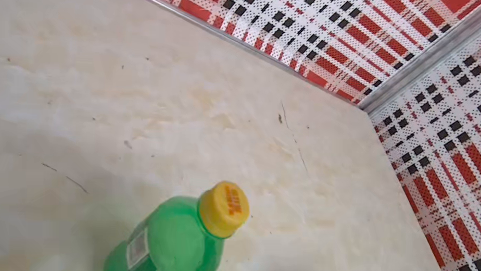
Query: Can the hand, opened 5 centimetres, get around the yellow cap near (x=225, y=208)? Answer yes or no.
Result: Yes.
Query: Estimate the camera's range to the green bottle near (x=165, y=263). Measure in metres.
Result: About 0.231 metres.
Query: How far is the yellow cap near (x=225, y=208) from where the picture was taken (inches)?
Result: About 8.6 inches.
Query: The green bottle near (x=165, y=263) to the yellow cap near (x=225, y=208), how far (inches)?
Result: About 2.2 inches.
